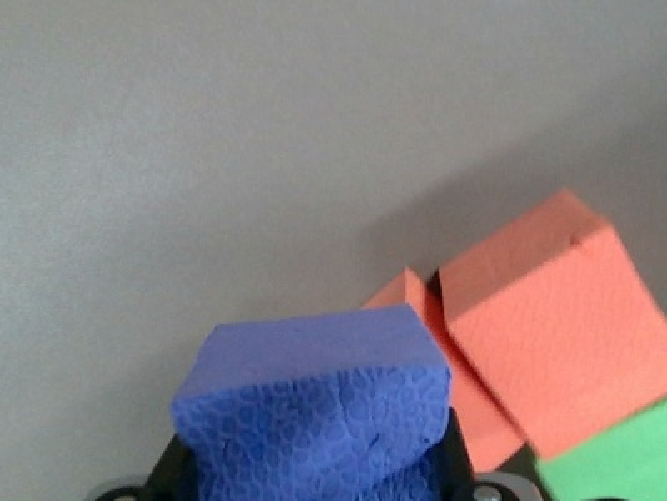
Q: distance between pixel (202, 311) and pixel (317, 177), in centimetres? Leave out the unit. 7.7
Verify: pixel (581, 259) has smaller depth from the camera than pixel (329, 234). Yes or no? Yes
Estimate the real-world distance between pixel (94, 192) and pixel (581, 259). Report lengths in centimetres. Leave out the unit. 19.3
Depth estimate for pixel (202, 311), please. Report lengths in centimetres. Leave out the unit. 28.1
What's the camera's distance to pixel (220, 179), in centimetres? Leave out the unit. 26.4
please estimate depth for pixel (381, 144)
Report lengths in centimetres. Leave out the unit. 25.4
